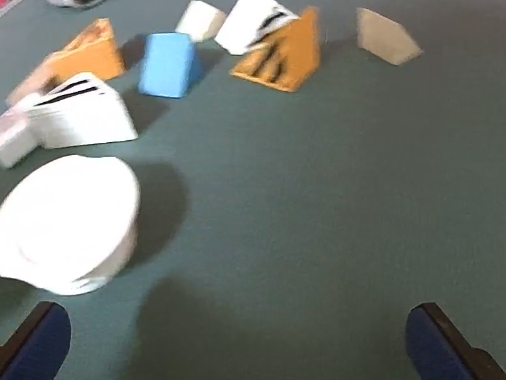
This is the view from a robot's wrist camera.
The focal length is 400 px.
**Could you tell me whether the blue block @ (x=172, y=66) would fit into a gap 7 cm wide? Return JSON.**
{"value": true}

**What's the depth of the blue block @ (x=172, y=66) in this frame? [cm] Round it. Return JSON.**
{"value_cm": 22}

